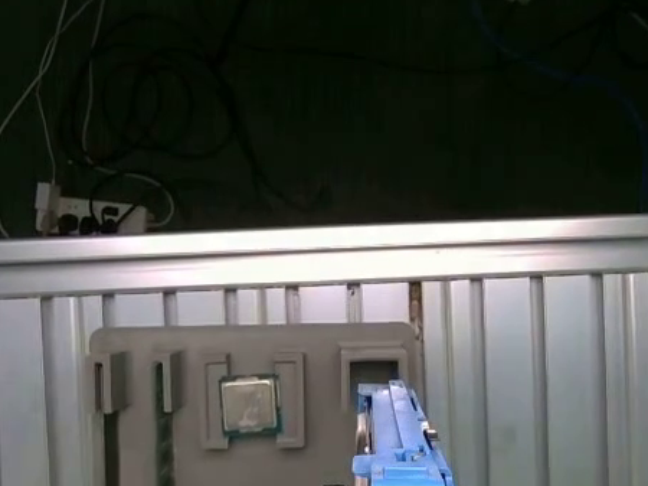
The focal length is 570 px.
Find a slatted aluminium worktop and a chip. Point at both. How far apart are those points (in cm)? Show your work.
Slatted aluminium worktop: at (625, 414), depth ≈ 37.2 cm
Chip: at (252, 404), depth ≈ 34.8 cm
Difference in the image plane ≈ 24.0 cm
Depth difference = 37.2 - 34.8 = 2.4 cm
Total distance = sqrt(difference in the image plane^2 + depth difference^2) = sqrt(24.0^2 + 2.4^2) = 24.1 cm
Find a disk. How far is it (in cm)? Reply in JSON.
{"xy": [402, 478], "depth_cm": 12.9}
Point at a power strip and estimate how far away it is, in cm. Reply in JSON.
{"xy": [100, 208], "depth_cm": 114.9}
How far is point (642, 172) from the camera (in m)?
1.207
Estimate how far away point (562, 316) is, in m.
0.370
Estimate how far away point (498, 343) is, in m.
0.370
